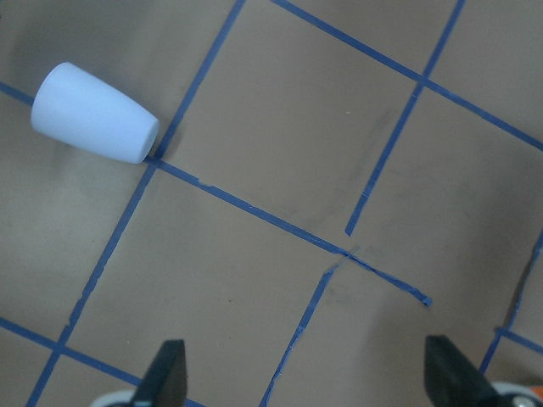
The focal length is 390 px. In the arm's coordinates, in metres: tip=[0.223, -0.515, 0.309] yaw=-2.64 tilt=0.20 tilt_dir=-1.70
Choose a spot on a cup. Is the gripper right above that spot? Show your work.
Cup: pixel (78, 110)
Where the gripper would land: (256, 268)
Offset right in the image: about -0.174 m
Offset up in the image: about 0.166 m
Image right, in the arm's axes = (cos(yaw), sin(yaw)) = (cos(-2.64), sin(-2.64)) = (-0.877, -0.481)
Image up, in the arm's axes = (-sin(yaw), cos(yaw)) = (0.481, -0.877)
Move = offset right * image right + offset up * image up = -0.174 * (-0.877, -0.481) + 0.166 * (0.481, -0.877) = (0.232, -0.062) m
Target = tip + move = (0.223, -0.515) + (0.232, -0.062) = (0.455, -0.577) m
Distance to move = sqrt(0.232^2 + (-0.062)^2) = 0.240 m
Lined up (within 0.02 m)? 0.240 >= 0.02, so no
